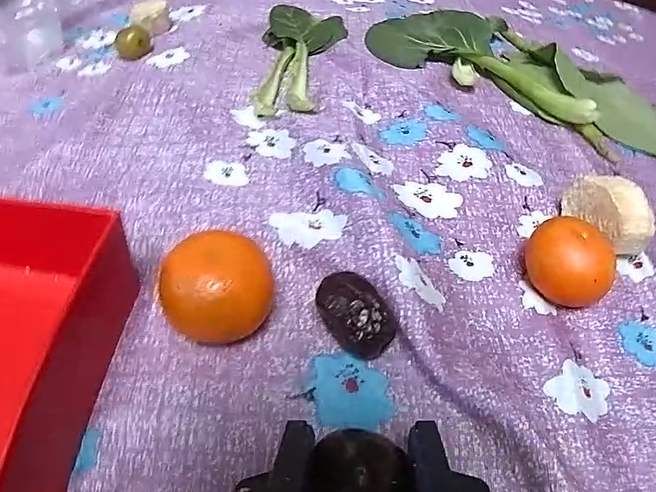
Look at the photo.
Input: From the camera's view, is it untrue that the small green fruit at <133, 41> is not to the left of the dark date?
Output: Yes
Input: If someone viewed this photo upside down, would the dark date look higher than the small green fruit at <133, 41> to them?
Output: Yes
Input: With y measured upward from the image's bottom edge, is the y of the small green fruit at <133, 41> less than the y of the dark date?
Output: No
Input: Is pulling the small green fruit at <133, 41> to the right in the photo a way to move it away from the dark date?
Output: No
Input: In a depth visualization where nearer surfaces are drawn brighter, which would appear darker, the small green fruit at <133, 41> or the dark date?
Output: The small green fruit
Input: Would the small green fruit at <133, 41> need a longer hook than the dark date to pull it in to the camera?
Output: Yes
